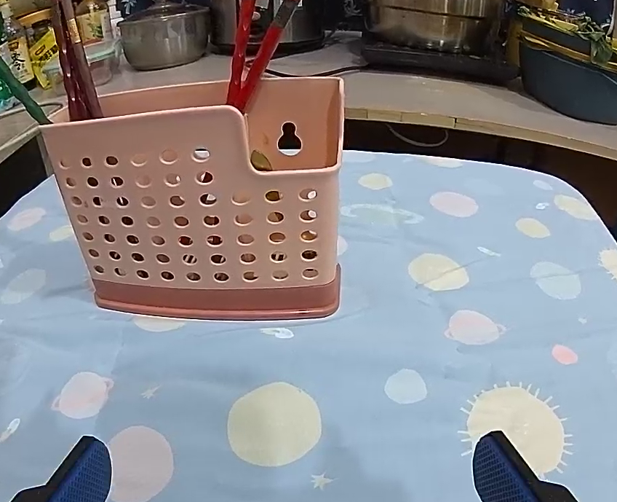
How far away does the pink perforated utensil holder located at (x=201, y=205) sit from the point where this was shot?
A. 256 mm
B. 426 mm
A

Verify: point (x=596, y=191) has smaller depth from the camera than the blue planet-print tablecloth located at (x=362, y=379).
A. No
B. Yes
A

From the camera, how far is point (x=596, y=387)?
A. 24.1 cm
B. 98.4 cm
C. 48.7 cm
A

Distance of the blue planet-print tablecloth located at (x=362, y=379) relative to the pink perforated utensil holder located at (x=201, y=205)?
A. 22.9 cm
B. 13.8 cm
B

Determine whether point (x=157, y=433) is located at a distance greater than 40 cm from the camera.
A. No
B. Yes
A

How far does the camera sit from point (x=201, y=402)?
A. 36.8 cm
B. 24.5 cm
B

